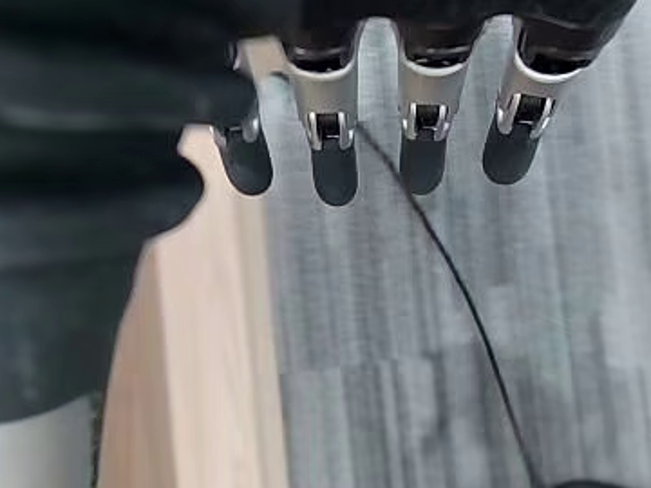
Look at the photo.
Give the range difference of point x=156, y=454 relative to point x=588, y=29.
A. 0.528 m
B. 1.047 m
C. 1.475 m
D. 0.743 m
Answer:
A.
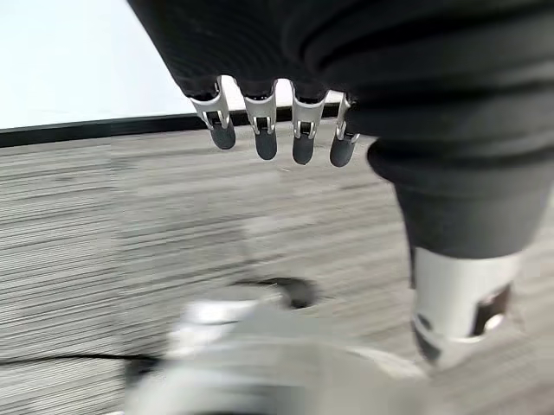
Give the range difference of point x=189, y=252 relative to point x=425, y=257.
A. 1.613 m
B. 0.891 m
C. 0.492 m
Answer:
C.
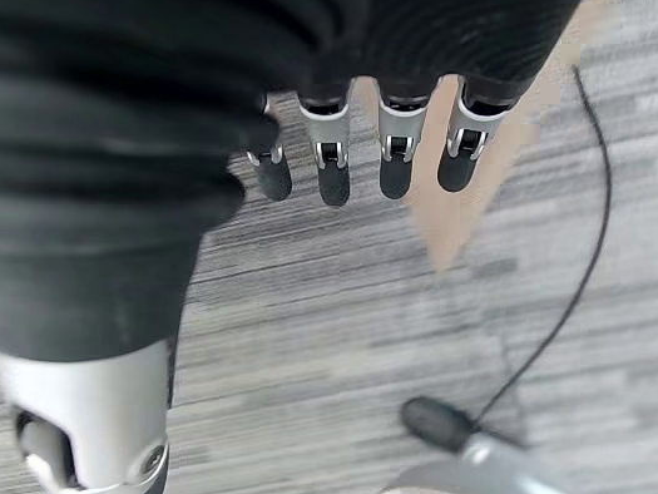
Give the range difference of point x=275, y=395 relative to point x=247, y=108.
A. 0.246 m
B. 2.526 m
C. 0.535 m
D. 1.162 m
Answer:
C.
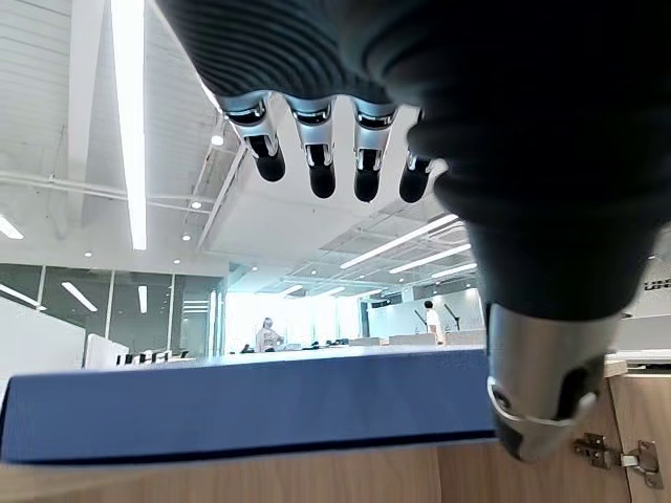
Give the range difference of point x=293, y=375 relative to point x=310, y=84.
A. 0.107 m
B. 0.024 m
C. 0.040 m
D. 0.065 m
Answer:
D.
